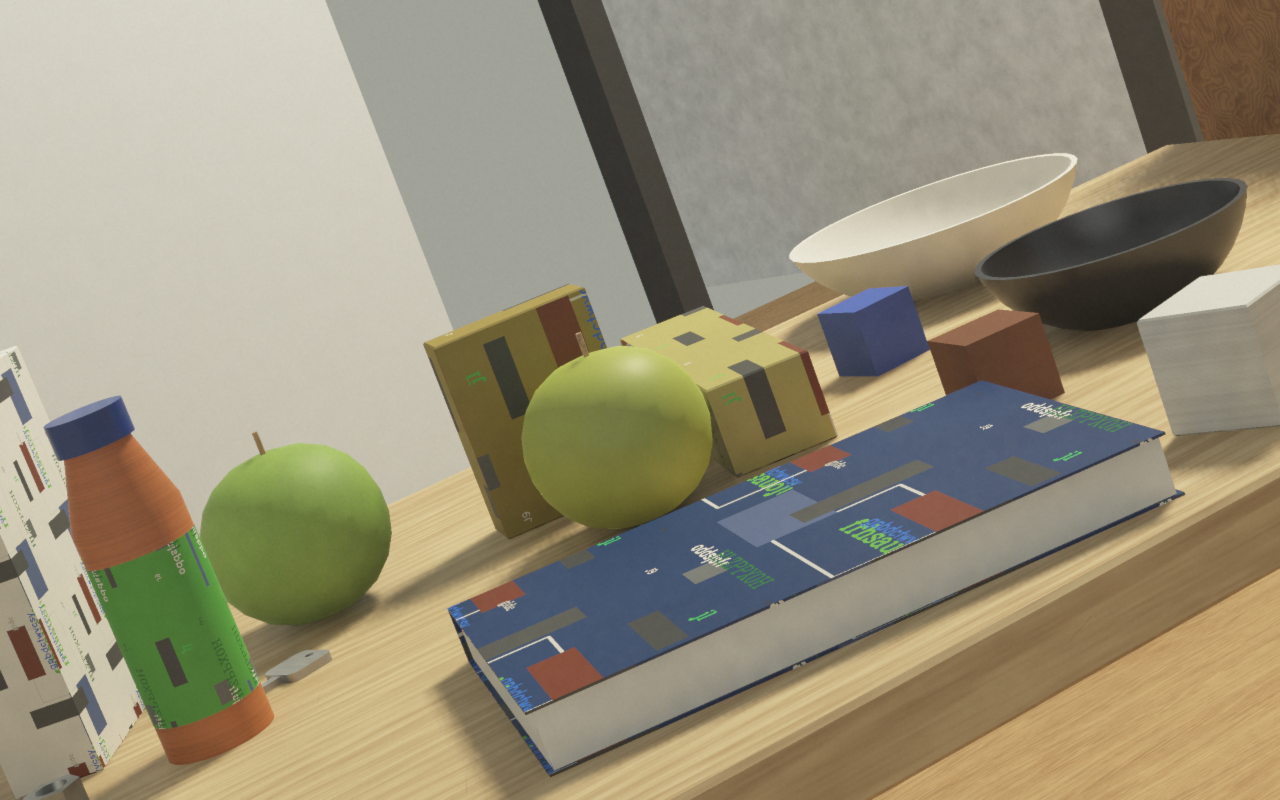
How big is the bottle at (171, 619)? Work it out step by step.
Actual size ~ 13.6 cm
Endpoints: (80, 408), (227, 750)
Size in pixels = sqrt((227 - 80)**2 + (750 - 408)**2) = 372 px
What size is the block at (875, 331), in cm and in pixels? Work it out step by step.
Actual size ~ 4.4 cm
Endpoints: (829, 348), (918, 316)
Size in pixels = sqrt((918 - 829)**2 + (348 - 316)**2) = 95 px
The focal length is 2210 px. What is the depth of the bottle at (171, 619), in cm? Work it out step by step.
Distance = focal length * actual size / size in pixels = 2210 * 13.6 / 372 = 80.8 cm
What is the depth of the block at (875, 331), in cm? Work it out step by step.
Distance = focal length * actual size / size in pixels = 2210 * 4.4 / 95 = 102.4 cm
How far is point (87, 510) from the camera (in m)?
0.800
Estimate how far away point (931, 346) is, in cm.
89.0
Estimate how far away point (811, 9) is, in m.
5.863
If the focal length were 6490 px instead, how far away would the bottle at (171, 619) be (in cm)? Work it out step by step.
Distance = focal length * actual size / size in pixels = 6490 * 13.6 / 372 = 237.3 cm
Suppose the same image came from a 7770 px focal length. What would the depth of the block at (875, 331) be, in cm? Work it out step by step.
Distance = focal length * actual size / size in pixels = 7770 * 4.4 / 95 = 359.9 cm
